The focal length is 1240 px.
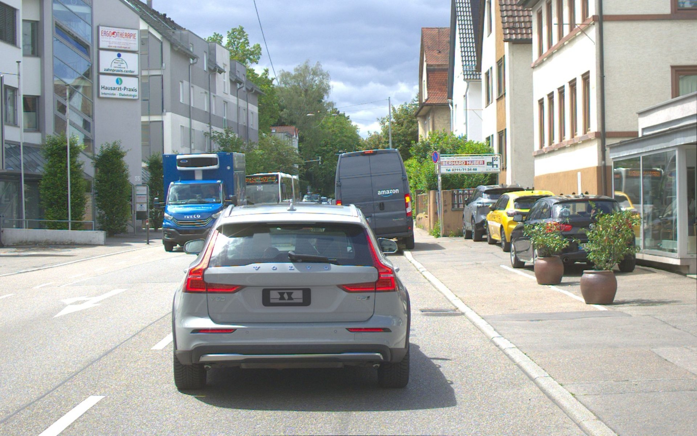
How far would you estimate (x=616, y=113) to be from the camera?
30597 mm

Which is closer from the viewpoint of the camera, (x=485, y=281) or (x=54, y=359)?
(x=54, y=359)

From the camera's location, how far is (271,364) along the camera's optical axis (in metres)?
8.84

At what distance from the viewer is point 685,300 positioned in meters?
16.8

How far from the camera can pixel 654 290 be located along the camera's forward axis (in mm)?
18520

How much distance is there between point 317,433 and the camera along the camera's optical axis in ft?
26.9

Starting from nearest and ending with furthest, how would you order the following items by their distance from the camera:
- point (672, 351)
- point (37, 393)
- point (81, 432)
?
1. point (81, 432)
2. point (37, 393)
3. point (672, 351)

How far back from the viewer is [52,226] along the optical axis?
177ft

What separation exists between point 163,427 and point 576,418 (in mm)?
2848

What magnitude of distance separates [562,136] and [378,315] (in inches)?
1177

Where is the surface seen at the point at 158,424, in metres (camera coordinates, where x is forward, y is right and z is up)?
(8.50, -1.28, -1.43)

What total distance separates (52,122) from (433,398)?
4677cm

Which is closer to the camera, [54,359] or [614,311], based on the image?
[54,359]

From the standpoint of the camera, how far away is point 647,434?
308 inches

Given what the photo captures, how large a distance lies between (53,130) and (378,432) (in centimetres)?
4776

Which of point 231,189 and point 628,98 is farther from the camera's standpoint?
point 231,189

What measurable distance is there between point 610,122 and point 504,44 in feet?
69.9

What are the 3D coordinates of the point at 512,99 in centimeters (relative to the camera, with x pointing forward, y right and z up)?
(4951, 662, 451)

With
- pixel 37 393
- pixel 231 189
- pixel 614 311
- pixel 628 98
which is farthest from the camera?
pixel 231 189

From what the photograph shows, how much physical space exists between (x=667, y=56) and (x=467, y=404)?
2311 centimetres

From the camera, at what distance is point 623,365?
36.0 feet

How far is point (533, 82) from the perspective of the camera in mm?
46626

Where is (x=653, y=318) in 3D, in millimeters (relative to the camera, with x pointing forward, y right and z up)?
(14977, 3704, -1258)
